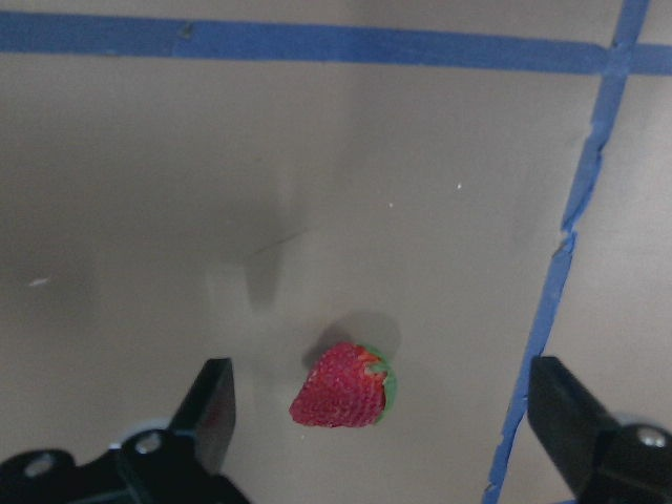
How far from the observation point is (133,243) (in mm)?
154

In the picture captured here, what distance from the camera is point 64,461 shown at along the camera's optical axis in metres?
0.10

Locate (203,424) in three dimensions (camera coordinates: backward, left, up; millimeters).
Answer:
(-114, 33, -41)

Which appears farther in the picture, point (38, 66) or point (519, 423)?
point (519, 423)

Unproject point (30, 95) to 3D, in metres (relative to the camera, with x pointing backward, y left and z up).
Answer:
(-0.130, 0.083, 0.041)

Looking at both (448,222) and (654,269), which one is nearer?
(448,222)

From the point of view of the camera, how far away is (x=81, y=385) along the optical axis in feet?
0.57

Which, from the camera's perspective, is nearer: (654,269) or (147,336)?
(147,336)

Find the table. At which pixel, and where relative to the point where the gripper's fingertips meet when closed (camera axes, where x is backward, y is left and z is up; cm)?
[159,210], offset (0.8, 6.8, 5.1)

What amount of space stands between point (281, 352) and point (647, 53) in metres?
0.16

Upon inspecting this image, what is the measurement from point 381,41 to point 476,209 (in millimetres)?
67

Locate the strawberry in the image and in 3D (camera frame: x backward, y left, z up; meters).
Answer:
(345, 385), at (-0.169, 0.000, -0.047)

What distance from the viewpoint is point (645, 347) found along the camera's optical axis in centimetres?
22.9

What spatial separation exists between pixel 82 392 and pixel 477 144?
0.16 meters

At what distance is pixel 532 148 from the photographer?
0.17 meters

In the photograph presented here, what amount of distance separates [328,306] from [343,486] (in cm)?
10.1

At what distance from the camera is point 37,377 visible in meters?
0.17

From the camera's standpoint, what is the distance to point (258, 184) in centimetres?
15.4

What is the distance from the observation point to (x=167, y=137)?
14.2cm
